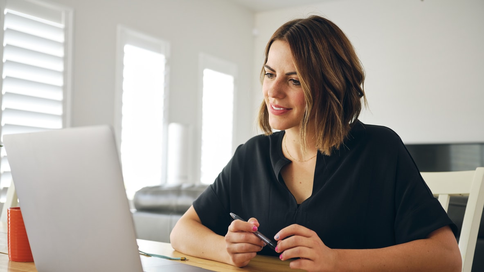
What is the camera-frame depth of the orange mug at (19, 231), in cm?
95.3
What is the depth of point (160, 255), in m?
1.034
